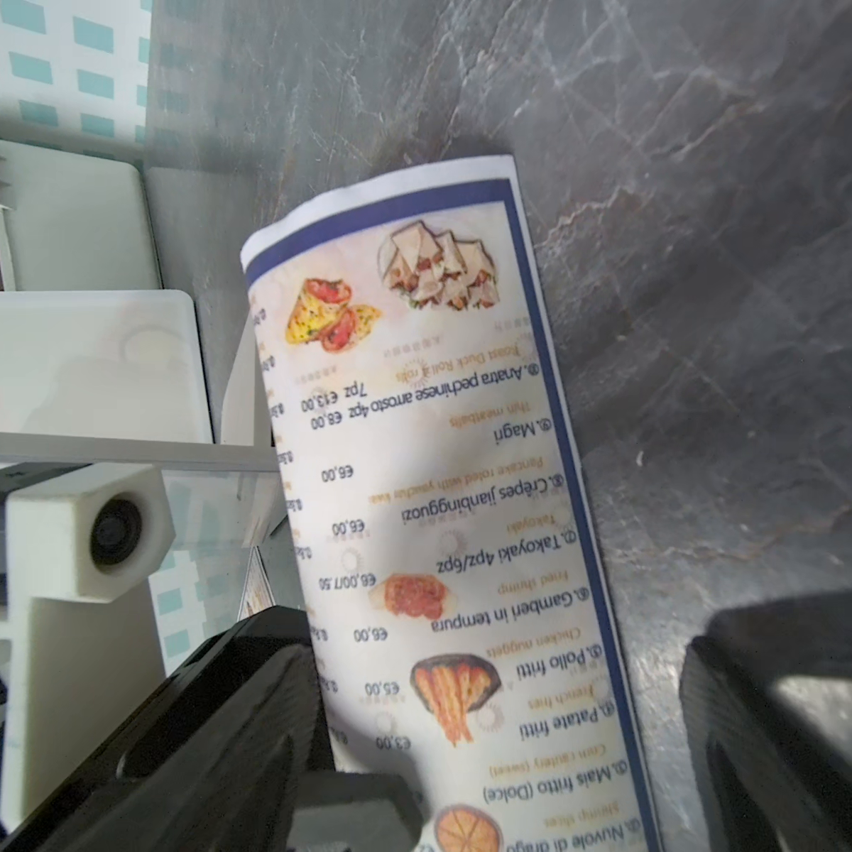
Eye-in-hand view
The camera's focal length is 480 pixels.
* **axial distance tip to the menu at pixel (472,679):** 10 mm
